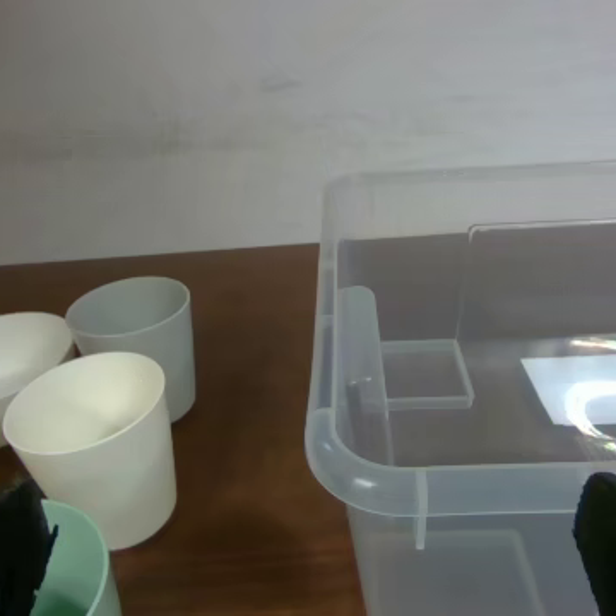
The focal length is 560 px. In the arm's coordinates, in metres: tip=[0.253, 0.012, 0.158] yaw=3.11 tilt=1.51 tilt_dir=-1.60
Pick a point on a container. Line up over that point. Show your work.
Container: pixel (591, 411)
Going straight down, the gripper lands: below the picture
Error right in the picture ~ 0.162 m
Error up in the picture ~ 0.209 m
Picture right, in the arm's axes = (cos(yaw), sin(yaw)) = (cos(3.11), sin(3.11)) = (-1.000, 0.032)
Picture up, in the arm's axes = (-sin(yaw), cos(yaw)) = (-0.032, -1.000)
Move = error right * picture right + error up * picture up = 0.162 * (-1.000, 0.032) + 0.209 * (-0.032, -1.000) = (-0.169, -0.204) m
New position = tip + move = (0.253, 0.012) + (-0.169, -0.204) = (0.084, -0.192) m
Length of the move = sqrt((-0.169)**2 + (-0.204)**2) = 0.265 m
Lined up before the move (within 0.02 m)? 0.265 >= 0.02, so no
